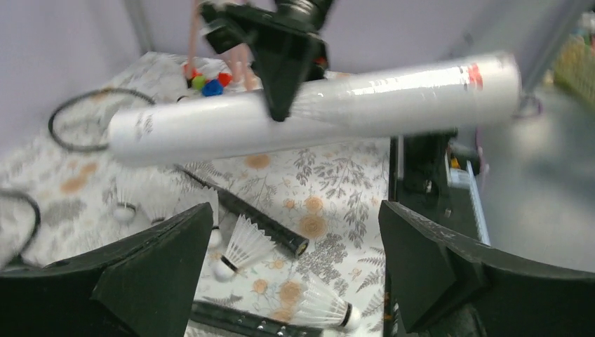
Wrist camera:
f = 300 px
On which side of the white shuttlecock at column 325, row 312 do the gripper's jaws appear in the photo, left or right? Left.
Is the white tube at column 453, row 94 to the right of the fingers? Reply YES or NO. YES.
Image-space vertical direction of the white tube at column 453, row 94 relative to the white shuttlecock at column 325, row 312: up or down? Up.
